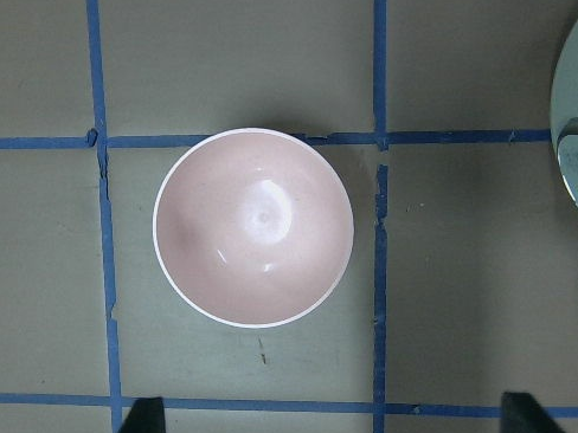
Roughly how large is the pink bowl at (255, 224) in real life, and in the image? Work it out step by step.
Physical size: about 14.9 cm
Edge pixels: (153, 228), (352, 228)
Size in pixels = 352 - 153 = 199 px
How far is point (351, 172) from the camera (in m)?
0.459
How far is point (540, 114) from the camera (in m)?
0.440
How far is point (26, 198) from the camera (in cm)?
48.5
